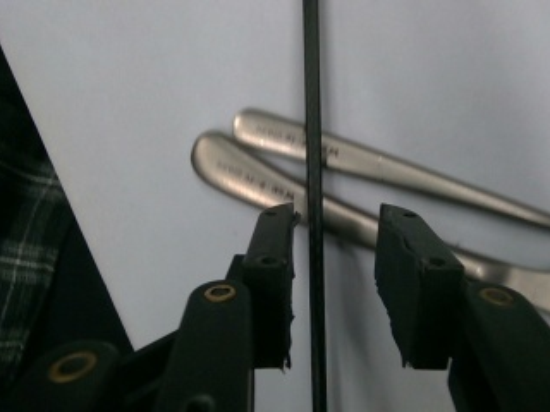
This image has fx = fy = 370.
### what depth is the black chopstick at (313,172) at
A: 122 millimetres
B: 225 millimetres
A

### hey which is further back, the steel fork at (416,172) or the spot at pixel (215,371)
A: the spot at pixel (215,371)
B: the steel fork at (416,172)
B

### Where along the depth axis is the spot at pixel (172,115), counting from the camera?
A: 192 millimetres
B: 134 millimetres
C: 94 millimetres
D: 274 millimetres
B

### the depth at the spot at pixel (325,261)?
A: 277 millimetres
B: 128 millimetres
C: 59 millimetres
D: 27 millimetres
B

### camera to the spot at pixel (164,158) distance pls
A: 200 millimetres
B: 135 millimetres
B

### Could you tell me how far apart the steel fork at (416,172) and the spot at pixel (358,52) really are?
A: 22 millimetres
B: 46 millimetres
B

